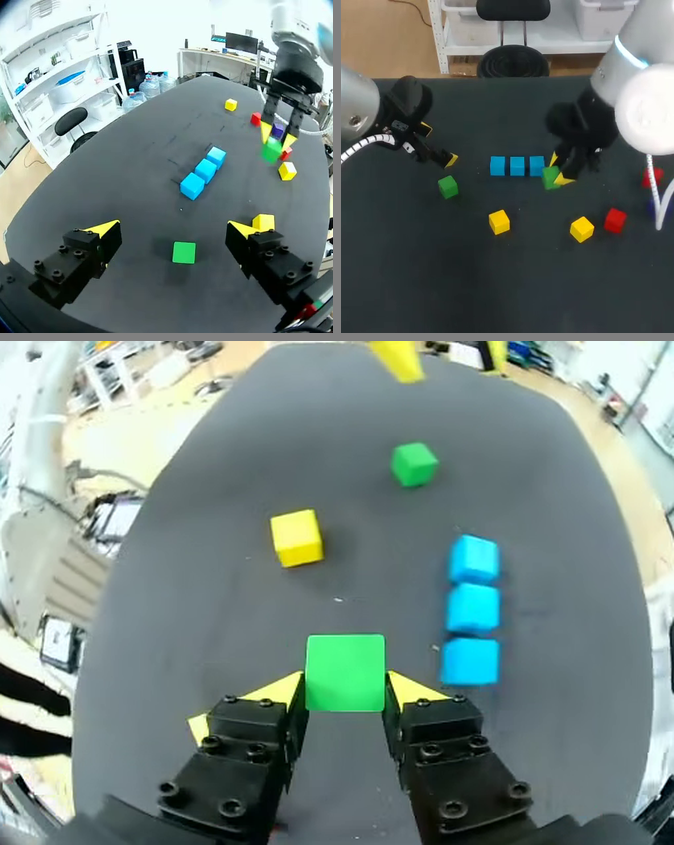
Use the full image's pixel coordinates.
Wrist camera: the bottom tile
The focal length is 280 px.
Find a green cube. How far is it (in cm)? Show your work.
Pixel: (347, 671)
Opposite edges: (303, 673), (385, 673)
Span in pixels = 385 − 303 = 82 px
Real span ≈ 3.0 cm
Distance from the camera = focal length × real span / span in pixels = 280 × 3.0 / 82 = 10.2 cm
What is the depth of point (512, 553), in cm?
24.0
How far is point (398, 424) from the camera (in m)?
0.307
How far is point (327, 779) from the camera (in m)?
0.156
